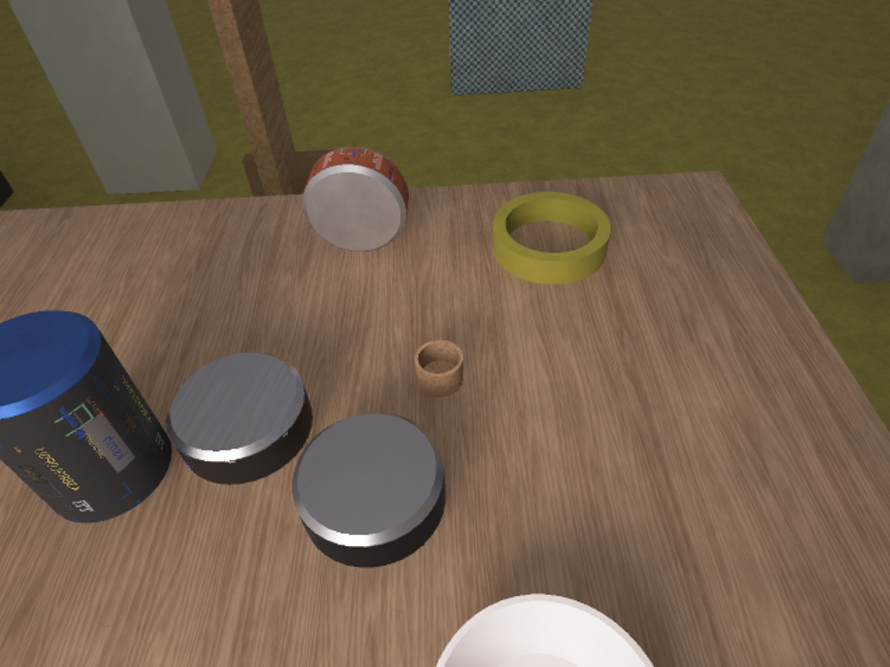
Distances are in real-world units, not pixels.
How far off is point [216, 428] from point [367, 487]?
~103 millimeters.

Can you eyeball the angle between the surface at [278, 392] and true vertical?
~90°.

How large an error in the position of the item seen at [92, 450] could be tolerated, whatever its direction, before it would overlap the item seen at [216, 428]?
~6 millimeters.

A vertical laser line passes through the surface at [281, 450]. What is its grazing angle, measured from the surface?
~0°.

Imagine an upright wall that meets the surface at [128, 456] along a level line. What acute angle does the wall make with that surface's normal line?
~90°.

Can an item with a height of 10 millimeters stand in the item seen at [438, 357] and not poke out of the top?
Yes.

